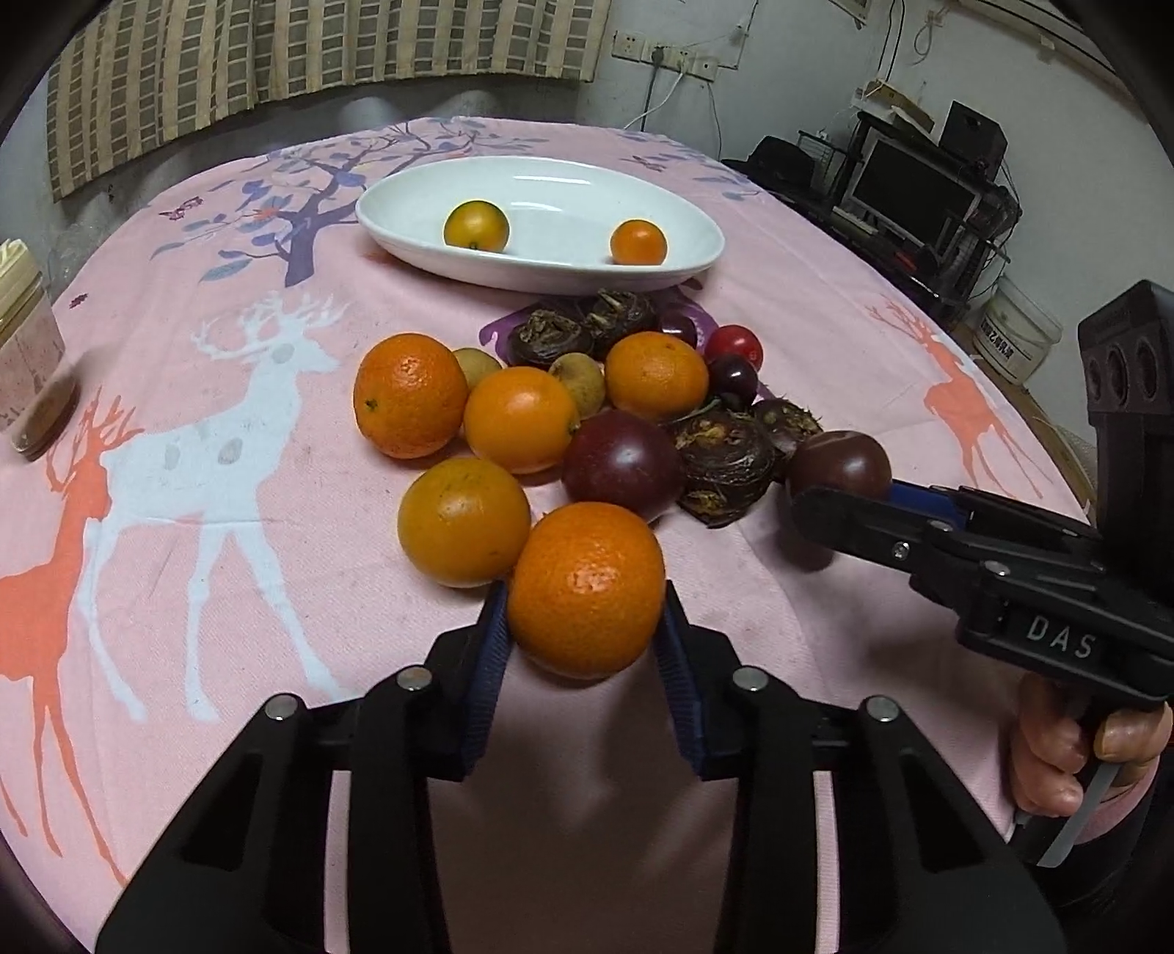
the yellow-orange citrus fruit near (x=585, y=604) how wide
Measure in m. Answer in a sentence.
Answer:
Edge to edge, the yellow-orange citrus fruit near (x=585, y=604) spans 0.036 metres.
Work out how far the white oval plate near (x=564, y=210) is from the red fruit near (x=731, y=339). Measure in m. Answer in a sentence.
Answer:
Between the white oval plate near (x=564, y=210) and the red fruit near (x=731, y=339), the distance is 0.217 metres.
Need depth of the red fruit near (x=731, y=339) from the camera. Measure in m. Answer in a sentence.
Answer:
From the lens, the red fruit near (x=731, y=339) is about 0.200 metres away.
